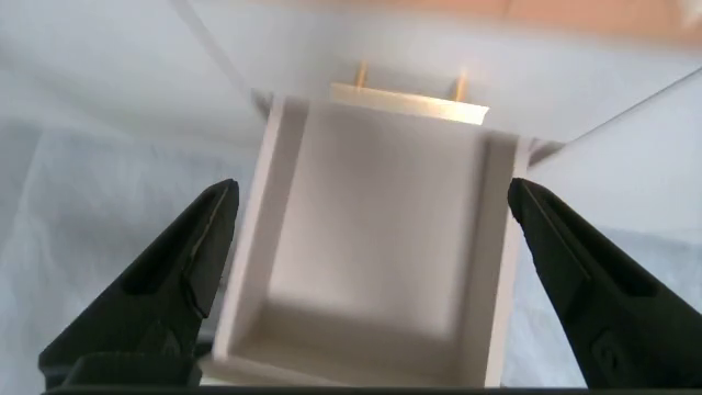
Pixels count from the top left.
In this picture, how far from the camera is the surface at column 430, row 18, in centimetres? Leave out the unit.

24.1

Check whether the open drawer at column 373, row 263 lies at a greater depth than the gold handle at column 408, row 99.

Yes.

At what distance from the camera does the surface at column 138, row 98 appear, in centimetres? Leave out the unit.

52.3

What distance separates the surface at column 329, row 303 from the camera, in centimetres? Leave out the unit.

58.6

Estimate the extra distance from the camera to the surface at column 365, row 18 compared with the surface at column 607, row 363. Use centimetres. Leave out the unit.

17.2

Give me the depth of the surface at column 128, row 33. Use centimetres. Leave out the unit.

33.6

Is the separation between the surface at column 316, row 264 and the camera under 30 centimeters?

No.

